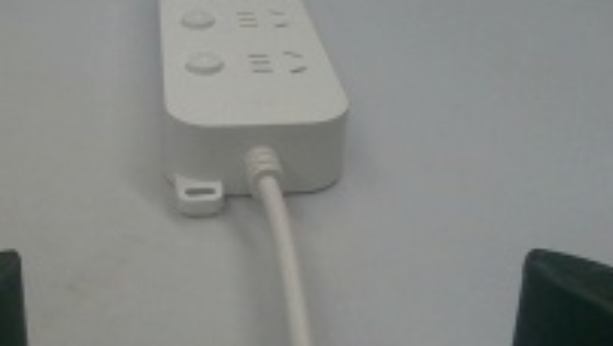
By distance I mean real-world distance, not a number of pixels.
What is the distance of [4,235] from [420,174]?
15.9 centimetres

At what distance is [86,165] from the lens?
0.253 metres

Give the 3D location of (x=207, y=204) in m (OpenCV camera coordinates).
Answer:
(-0.035, 0.011, 0.230)

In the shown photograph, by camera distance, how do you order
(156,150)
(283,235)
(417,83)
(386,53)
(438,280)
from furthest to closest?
1. (386,53)
2. (417,83)
3. (156,150)
4. (438,280)
5. (283,235)

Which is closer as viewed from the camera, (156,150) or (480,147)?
(156,150)

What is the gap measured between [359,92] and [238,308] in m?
0.151

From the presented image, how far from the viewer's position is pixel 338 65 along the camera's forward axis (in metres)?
0.341

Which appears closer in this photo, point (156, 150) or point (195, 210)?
point (195, 210)

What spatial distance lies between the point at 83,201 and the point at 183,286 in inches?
2.26

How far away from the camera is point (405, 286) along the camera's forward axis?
21.8 centimetres

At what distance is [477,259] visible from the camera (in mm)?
233

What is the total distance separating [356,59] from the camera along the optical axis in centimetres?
34.8

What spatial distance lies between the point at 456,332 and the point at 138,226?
0.111 meters

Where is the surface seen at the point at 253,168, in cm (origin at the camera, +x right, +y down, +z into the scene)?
(-1.8, -0.1, 22.5)

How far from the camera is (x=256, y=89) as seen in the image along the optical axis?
24.9 cm

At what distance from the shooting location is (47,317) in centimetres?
18.8

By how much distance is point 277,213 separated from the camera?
8.21 inches

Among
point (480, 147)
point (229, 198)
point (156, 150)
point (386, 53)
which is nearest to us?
point (229, 198)

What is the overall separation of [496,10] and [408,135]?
0.508 ft

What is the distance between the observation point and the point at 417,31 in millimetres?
381

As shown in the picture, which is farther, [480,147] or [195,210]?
[480,147]

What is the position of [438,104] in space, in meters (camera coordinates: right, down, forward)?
(0.058, -0.030, 0.317)

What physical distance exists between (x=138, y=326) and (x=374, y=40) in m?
0.228
